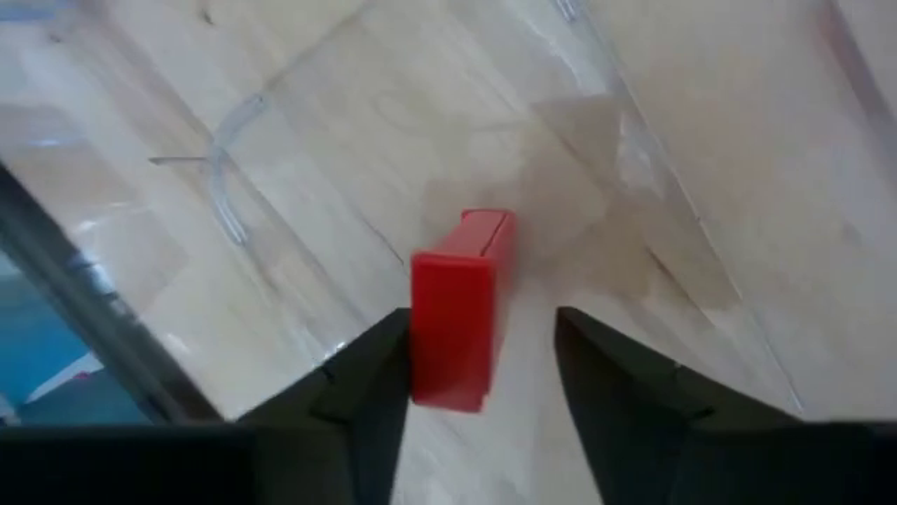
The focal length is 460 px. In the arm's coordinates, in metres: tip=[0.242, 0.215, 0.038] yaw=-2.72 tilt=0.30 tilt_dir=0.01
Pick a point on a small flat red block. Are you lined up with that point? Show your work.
Small flat red block: at (459, 307)
Going straight down, the gripper lands at: (490, 327)
Gap right in the picture ≈ -0.003 m
Gap up in the picture ≈ 0.010 m
Picture right, in the arm's axes = (cos(yaw), sin(yaw)) = (cos(-2.72), sin(-2.72)) = (-0.912, -0.409)
Picture up, in the arm's axes = (-sin(yaw), cos(yaw)) = (0.409, -0.912)
Move = gap right * picture right + gap up * picture up = -0.003 * (-0.912, -0.409) + 0.010 * (0.409, -0.912) = (0.007, -0.008) m
Target = tip + move = (0.242, 0.215) + (0.007, -0.008) = (0.249, 0.207) m
Distance to move = sqrt(0.007^2 + (-0.008)^2) = 0.011 m
Lined up (within 0.02 m)? 0.011 < 0.02, so yes
